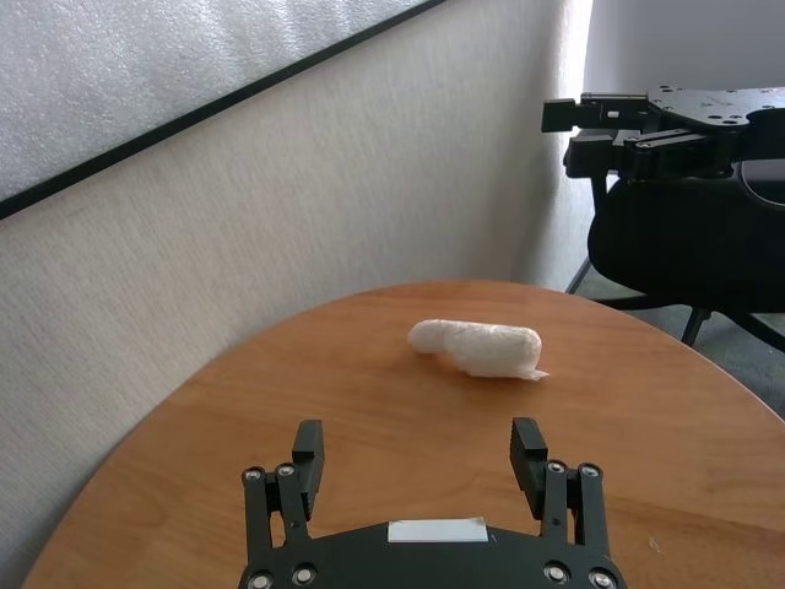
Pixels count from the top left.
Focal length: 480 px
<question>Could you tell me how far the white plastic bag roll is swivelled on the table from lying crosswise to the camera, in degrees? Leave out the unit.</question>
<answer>22</answer>
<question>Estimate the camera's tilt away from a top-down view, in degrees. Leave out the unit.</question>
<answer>54</answer>
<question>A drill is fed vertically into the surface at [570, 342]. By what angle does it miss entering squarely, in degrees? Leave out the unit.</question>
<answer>0</answer>
